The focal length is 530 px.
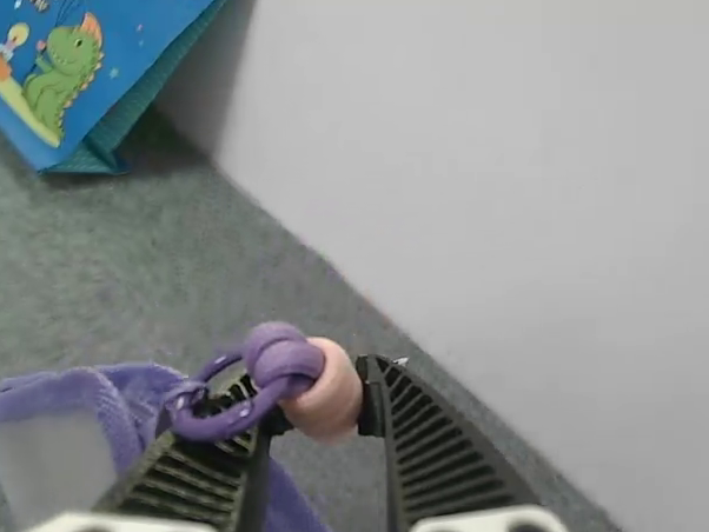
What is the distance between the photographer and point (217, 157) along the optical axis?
57.4 cm

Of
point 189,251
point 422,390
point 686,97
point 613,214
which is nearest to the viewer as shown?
point 422,390

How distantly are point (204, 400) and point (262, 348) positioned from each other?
0.053ft

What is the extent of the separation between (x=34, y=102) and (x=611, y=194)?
18.95 inches

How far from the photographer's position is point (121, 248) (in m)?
0.452

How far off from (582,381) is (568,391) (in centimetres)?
1.5

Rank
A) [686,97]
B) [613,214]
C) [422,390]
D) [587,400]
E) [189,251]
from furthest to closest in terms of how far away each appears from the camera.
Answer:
[189,251]
[587,400]
[613,214]
[686,97]
[422,390]

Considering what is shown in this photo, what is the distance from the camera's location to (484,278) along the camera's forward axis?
42.8cm

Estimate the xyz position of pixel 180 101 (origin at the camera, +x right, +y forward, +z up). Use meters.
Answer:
(-0.188, 0.578, 0.178)

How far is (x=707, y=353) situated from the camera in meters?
0.346

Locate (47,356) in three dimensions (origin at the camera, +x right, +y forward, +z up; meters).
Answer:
(-0.206, 0.363, -0.061)

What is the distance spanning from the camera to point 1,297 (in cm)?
38.2

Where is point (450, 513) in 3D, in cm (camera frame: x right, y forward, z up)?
(1.4, 7.6, -3.5)

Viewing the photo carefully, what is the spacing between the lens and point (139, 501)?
0.257 feet

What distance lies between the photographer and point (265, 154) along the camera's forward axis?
0.530 meters

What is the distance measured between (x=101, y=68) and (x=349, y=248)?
0.266m

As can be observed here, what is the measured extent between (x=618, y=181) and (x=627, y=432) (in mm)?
191

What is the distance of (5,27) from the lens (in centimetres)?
49.9

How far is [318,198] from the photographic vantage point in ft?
1.665

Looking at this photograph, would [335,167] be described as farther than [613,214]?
Yes

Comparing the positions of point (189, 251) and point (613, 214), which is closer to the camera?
point (613, 214)

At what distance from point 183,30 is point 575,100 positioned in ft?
1.044

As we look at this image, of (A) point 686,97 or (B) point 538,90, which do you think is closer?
(A) point 686,97
